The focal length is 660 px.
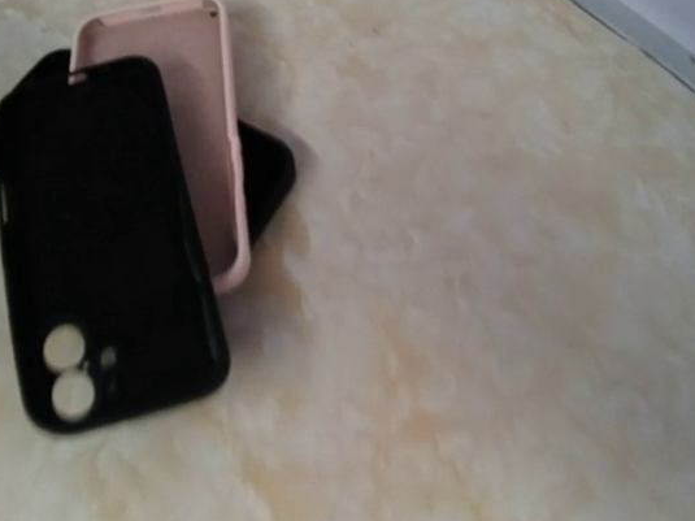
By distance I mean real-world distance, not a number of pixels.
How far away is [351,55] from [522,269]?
136mm

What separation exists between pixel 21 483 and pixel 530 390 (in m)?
0.20

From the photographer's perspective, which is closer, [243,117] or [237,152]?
[237,152]

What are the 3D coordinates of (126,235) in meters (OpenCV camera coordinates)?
(-0.084, -0.009, 0.245)

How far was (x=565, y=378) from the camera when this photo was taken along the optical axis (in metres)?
0.25

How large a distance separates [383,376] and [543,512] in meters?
0.08

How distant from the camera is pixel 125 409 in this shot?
0.22 m

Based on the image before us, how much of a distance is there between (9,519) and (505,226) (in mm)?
235

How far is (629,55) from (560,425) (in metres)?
0.20

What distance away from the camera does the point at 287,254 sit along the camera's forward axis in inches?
10.86

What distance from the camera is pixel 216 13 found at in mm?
309

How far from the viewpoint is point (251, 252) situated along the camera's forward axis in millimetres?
276

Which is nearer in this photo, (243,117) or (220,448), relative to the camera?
(220,448)

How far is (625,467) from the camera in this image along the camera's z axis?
23.7 centimetres

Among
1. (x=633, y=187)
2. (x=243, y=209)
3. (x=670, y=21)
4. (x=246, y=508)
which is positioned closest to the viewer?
(x=246, y=508)

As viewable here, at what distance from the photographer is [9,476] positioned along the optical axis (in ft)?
0.78

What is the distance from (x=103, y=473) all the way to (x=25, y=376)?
4.9cm

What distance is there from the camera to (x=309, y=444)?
0.24 metres

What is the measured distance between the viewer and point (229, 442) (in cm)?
24.4

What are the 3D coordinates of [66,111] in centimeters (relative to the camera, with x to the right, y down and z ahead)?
(-12.0, -6.4, 26.8)

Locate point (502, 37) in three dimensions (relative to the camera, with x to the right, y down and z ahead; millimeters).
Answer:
(79, -114, 323)

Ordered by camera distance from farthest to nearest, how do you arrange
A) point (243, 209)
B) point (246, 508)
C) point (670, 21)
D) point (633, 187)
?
point (670, 21) > point (633, 187) > point (243, 209) > point (246, 508)
